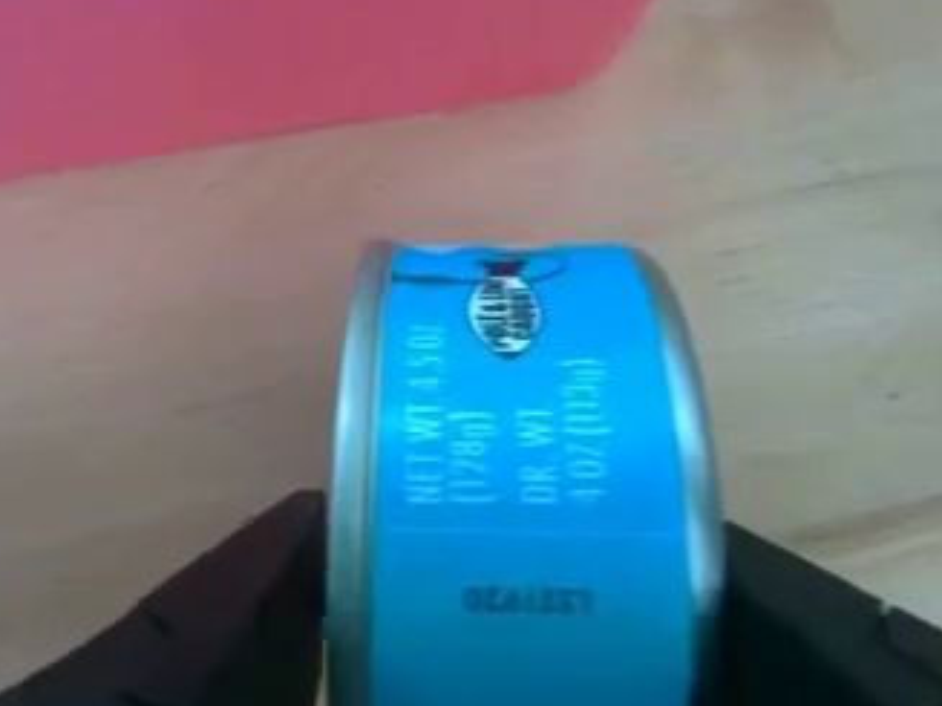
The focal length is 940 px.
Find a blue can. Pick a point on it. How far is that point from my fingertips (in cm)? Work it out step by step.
Where the fingertips would meet: at (485, 523), depth ≈ 11.0 cm
Blue can: at (534, 468), depth ≈ 8.4 cm
Ahead = object depth − fingertip depth = 8.4 − 11.0 = -2.6 cm
Right of the fingertips ≈ 0.2 cm
Down from the fingertips ≈ -0.9 cm
Straight-line distance = √(ahead² + right² + down²) = √((-2.6)² + 0.2² + (-0.9)²) = 2.8 cm
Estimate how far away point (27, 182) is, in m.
0.18
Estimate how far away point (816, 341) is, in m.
0.16
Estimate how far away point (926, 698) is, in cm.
6.1
